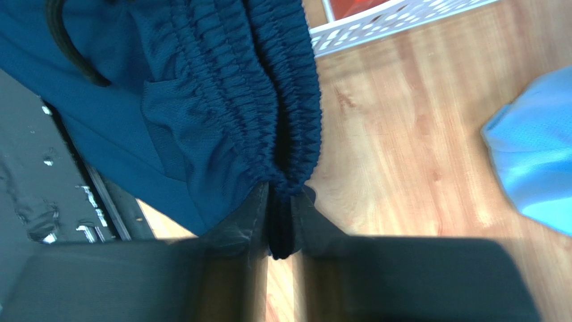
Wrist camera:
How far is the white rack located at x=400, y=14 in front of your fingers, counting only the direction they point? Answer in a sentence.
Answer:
For the fingertips to be even with the white rack located at x=400, y=14, the arm must advance 10.2 centimetres.
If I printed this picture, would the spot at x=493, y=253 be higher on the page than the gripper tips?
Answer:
No.
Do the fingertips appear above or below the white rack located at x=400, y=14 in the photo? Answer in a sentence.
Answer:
The fingertips appear below the white rack located at x=400, y=14 in the photo.
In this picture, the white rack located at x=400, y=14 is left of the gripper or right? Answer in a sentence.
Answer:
From the hand's current position, the white rack located at x=400, y=14 is to the right.
